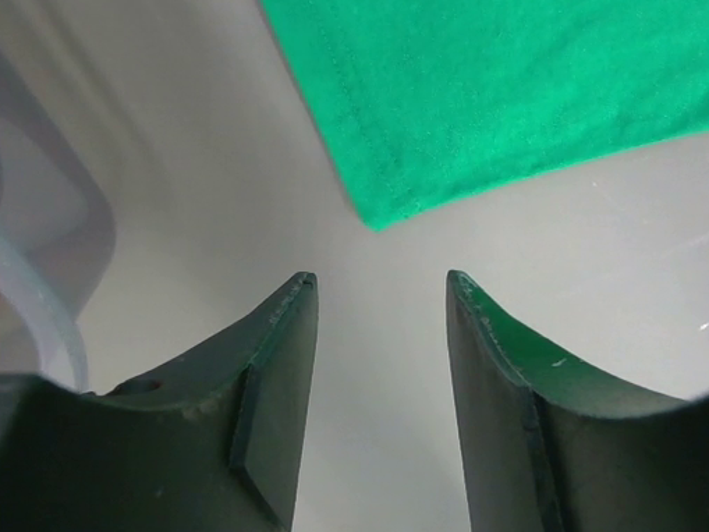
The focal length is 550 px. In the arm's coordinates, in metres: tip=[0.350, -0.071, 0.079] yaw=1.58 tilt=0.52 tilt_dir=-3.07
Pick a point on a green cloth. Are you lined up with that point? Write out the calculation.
Green cloth: at (482, 34)
Spot straight below the gripper: (387, 209)
Offset right in the picture ≈ 0.032 m
Offset up in the picture ≈ 0.064 m
Picture right, in the arm's axes = (cos(yaw), sin(yaw)) = (cos(1.58), sin(1.58)) = (-0.009, 1.000)
Picture up, in the arm's axes = (-sin(yaw), cos(yaw)) = (-1.000, -0.009)
Move = offset right × picture right + offset up × picture up = 0.032 × (-0.009, 1.000) + 0.064 × (-1.000, -0.009) = (-0.064, 0.031) m
Target = tip + move = (0.350, -0.071) + (-0.064, 0.031) = (0.286, -0.040) m
Distance to move = √((-0.064)² + 0.031²) = 0.071 m
Lined up (within 0.02 m)? 0.071 ≥ 0.02, so no
